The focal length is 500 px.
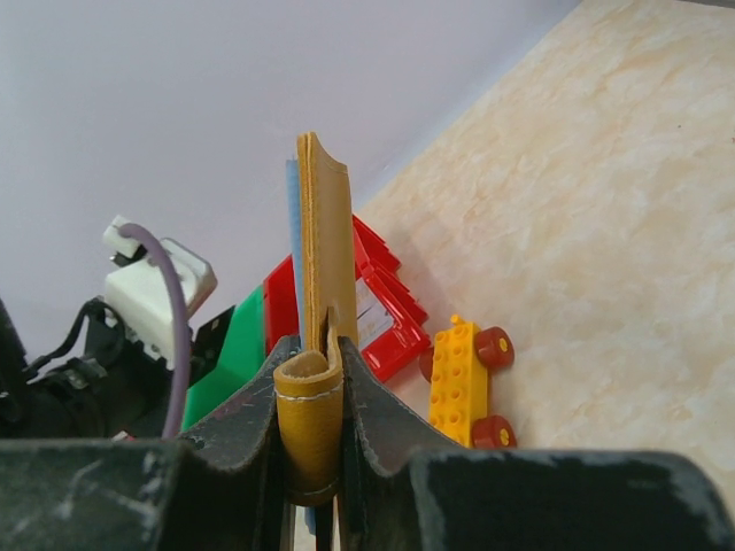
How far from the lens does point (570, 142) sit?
42.9 centimetres

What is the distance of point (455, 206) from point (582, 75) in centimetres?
16.5

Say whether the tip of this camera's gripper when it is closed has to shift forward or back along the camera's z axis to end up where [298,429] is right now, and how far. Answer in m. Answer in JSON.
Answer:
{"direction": "back", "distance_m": 0.065}

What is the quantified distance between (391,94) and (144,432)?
18.21 inches

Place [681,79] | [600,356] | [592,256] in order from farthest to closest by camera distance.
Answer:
1. [681,79]
2. [592,256]
3. [600,356]

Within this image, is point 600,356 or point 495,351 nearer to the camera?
point 600,356

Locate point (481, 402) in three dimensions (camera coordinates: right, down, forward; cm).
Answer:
(7.1, 8.0, 31.7)

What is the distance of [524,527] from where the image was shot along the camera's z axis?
0.103 feet

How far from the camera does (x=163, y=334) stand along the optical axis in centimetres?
29.4

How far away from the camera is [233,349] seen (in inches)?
21.42

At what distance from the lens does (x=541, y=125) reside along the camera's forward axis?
1.552 feet

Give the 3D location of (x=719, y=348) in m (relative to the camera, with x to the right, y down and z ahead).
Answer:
(0.175, 0.036, 0.258)

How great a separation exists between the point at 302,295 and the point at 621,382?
0.771ft

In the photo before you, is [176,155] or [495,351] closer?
[495,351]

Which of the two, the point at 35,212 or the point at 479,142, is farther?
the point at 35,212

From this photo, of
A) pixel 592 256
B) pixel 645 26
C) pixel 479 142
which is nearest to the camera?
pixel 592 256

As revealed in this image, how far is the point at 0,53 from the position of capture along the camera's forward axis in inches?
19.85

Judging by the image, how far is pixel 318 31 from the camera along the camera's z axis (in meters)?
0.549

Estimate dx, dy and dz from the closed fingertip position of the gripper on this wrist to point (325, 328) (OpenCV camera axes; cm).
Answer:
(0.5, -0.9, -3.4)

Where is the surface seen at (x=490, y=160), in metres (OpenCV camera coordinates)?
(0.120, -0.113, 0.499)

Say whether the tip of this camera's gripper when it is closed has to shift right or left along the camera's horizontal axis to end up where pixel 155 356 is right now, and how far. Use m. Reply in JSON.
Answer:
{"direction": "left", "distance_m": 0.124}

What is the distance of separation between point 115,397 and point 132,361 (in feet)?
0.085

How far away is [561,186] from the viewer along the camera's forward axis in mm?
406

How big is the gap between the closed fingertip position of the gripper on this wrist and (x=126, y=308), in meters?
0.199

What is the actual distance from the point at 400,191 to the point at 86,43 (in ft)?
1.255

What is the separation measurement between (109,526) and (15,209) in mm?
727

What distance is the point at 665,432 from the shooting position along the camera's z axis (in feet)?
0.827
